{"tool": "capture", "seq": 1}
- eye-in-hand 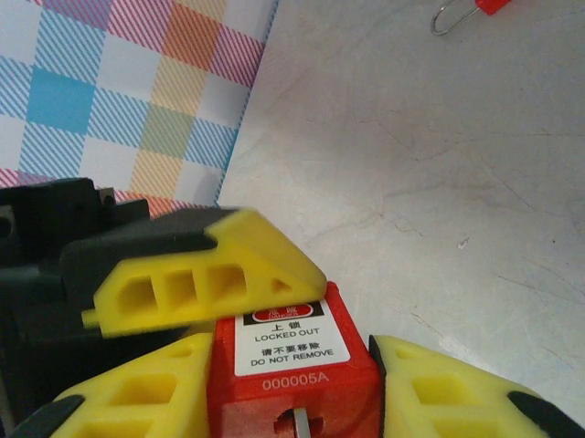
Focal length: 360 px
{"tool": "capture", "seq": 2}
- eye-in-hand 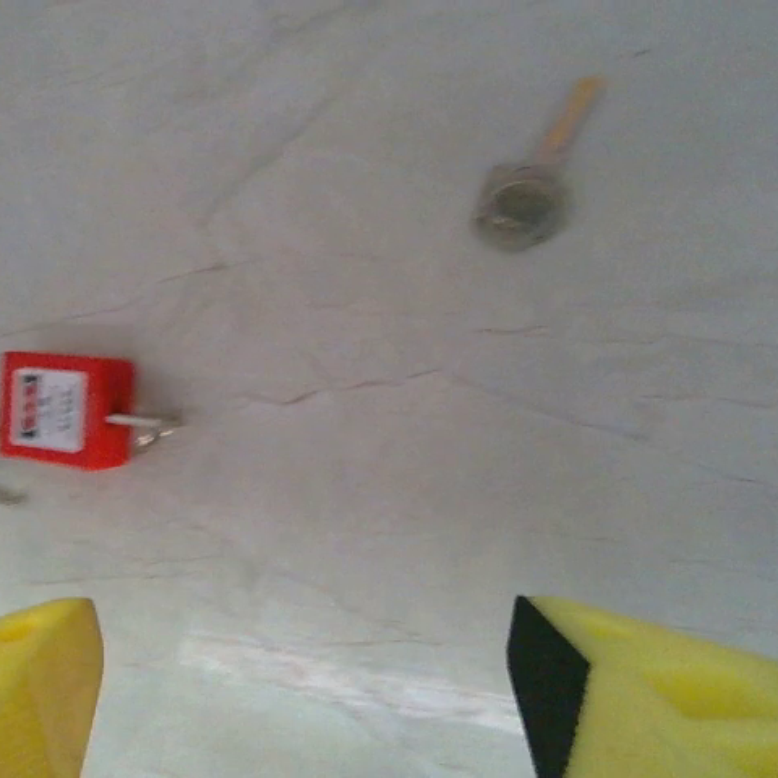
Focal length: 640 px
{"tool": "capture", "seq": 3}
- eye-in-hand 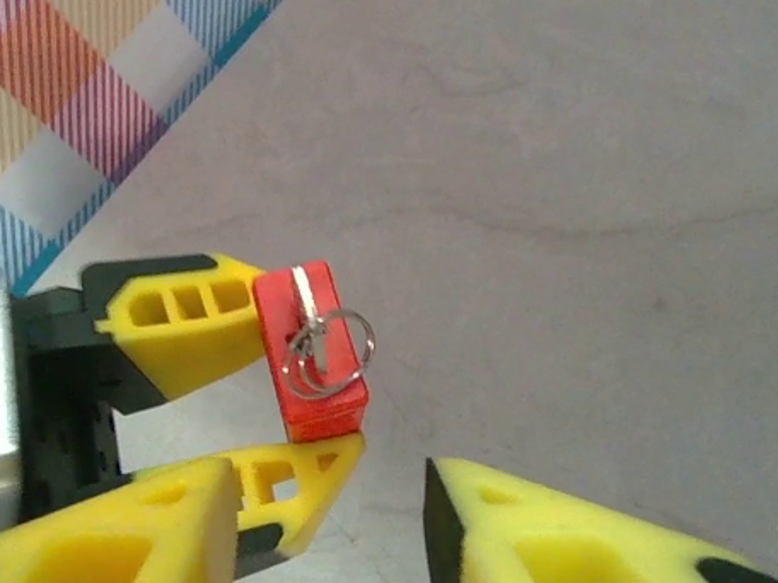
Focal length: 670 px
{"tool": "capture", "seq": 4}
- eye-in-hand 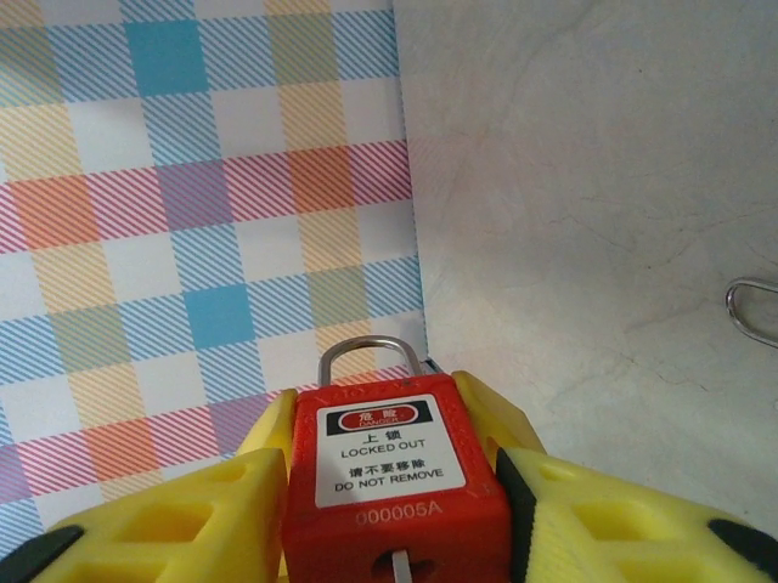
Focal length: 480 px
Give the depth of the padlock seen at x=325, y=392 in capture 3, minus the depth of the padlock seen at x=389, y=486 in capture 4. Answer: 7.3 cm
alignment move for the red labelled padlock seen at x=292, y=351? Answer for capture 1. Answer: Left 0.0 cm / up 0.9 cm
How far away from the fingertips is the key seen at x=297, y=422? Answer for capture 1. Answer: ~2.1 cm
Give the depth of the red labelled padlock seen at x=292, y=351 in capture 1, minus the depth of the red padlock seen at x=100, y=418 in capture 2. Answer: -13.4 cm
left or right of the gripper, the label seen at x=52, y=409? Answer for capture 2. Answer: Left
